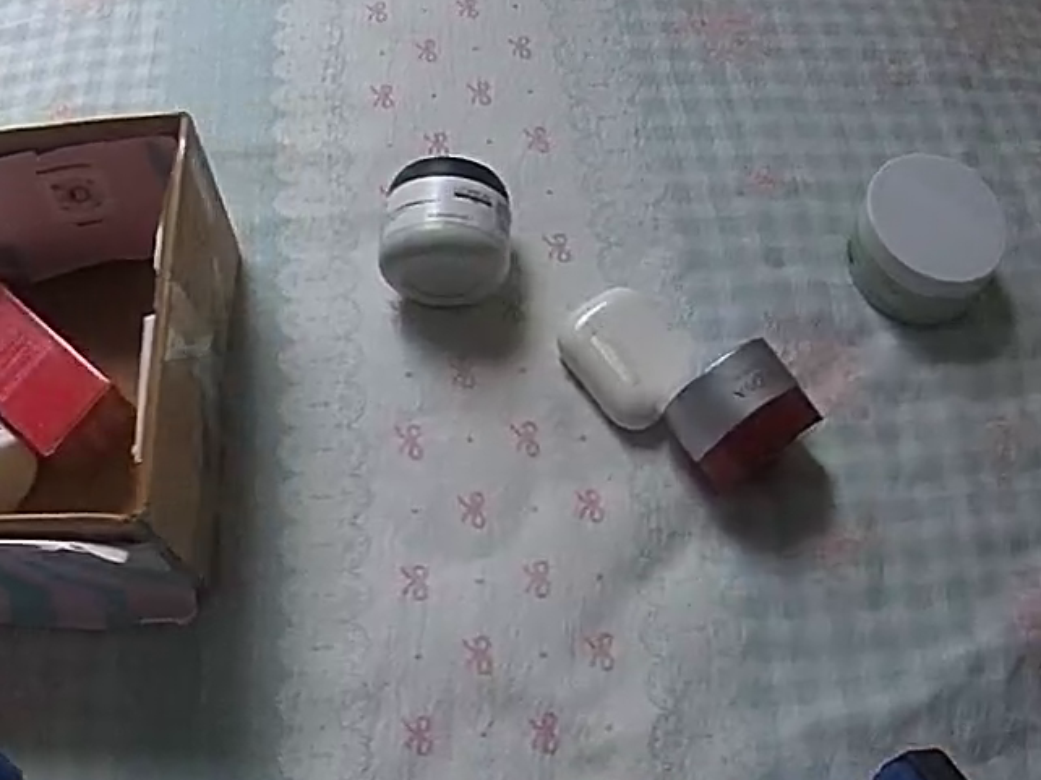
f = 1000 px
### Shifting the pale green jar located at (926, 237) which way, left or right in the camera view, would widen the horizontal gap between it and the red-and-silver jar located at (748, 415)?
right

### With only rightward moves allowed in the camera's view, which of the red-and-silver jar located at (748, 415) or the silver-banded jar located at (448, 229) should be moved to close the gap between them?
the silver-banded jar

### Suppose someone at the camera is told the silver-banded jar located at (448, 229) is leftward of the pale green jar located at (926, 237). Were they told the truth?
yes

